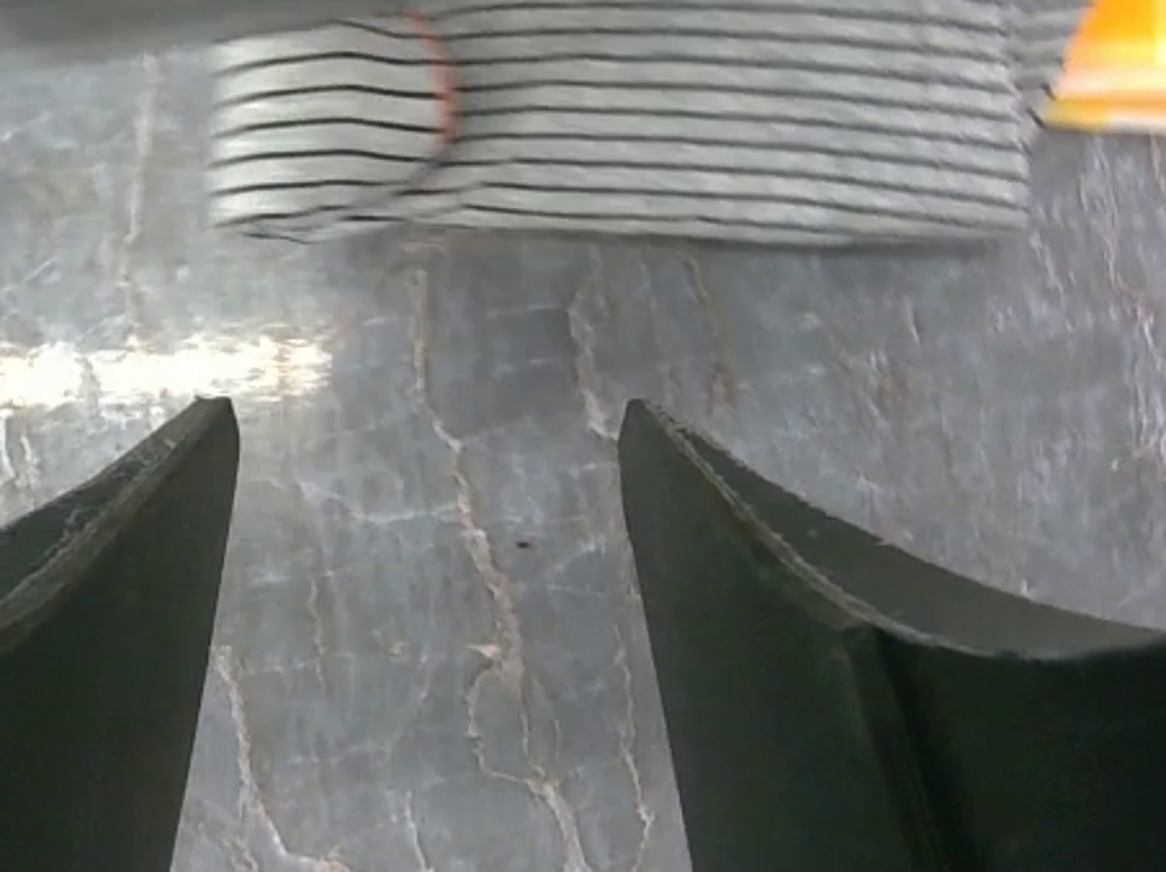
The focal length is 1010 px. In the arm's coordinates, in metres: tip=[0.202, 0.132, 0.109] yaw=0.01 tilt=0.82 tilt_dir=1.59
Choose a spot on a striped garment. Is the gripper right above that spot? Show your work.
Striped garment: pixel (786, 19)
Spot straight below the gripper: (435, 362)
Error right in the picture ≈ 0.084 m
Error up in the picture ≈ 0.082 m
Picture right, in the arm's axes = (cos(yaw), sin(yaw)) = (cos(0.01), sin(0.01)) = (1.000, 0.010)
Picture up, in the arm's axes = (-sin(yaw), cos(yaw)) = (-0.010, 1.000)
Move = error right * picture right + error up * picture up = 0.084 * (1.000, 0.010) + 0.082 * (-0.010, 1.000) = (0.083, 0.083) m
Target = tip + move = (0.202, 0.132) + (0.083, 0.083) = (0.285, 0.215) m
Length of the move = sqrt(0.083^2 + 0.083^2) = 0.117 m
Lined up (within 0.02 m)? 0.117 >= 0.02, so no
